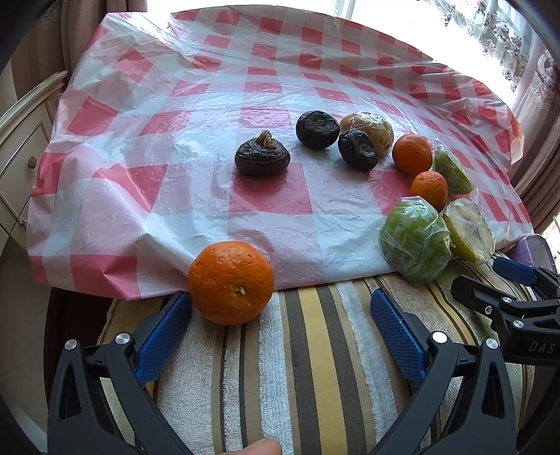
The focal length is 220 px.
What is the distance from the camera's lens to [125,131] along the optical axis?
0.183 metres

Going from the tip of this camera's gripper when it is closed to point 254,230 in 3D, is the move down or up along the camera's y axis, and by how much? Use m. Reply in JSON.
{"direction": "up", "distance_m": 0.036}

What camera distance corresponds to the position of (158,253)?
99 millimetres

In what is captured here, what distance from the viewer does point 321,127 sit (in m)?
0.177

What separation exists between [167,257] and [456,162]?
258 millimetres

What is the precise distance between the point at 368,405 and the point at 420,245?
97 millimetres

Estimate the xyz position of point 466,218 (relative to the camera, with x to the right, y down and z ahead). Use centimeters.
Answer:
(15.5, -1.1, 13.1)

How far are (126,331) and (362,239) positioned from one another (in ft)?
0.517

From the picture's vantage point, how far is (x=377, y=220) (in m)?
0.151

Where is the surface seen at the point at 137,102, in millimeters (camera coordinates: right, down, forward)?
(-199, -180, 208)

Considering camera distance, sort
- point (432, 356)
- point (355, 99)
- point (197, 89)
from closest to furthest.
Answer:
point (432, 356)
point (197, 89)
point (355, 99)

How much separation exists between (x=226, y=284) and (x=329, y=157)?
151 millimetres

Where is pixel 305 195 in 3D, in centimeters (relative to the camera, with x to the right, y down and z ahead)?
(1.7, -2.7, 15.6)

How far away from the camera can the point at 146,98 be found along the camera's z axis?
219 mm

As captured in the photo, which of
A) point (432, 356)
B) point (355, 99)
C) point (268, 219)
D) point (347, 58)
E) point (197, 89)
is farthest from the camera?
point (347, 58)

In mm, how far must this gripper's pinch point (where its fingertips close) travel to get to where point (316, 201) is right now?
66

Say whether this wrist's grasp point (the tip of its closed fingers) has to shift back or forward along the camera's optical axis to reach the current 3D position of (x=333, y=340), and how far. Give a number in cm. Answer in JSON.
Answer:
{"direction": "back", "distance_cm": 3.3}

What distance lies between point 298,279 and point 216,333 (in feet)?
0.175

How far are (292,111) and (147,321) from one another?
255mm

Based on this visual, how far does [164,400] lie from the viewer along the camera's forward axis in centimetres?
6.6

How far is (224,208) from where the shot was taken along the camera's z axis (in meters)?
0.140

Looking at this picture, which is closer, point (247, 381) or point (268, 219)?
point (247, 381)

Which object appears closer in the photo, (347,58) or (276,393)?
(276,393)

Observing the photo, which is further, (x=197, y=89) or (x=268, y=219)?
(x=197, y=89)

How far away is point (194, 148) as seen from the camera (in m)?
0.173

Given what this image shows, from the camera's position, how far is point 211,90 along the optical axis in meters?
0.260

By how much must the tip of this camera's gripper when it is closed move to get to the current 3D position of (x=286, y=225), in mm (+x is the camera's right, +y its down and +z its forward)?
(4, -39, 8)
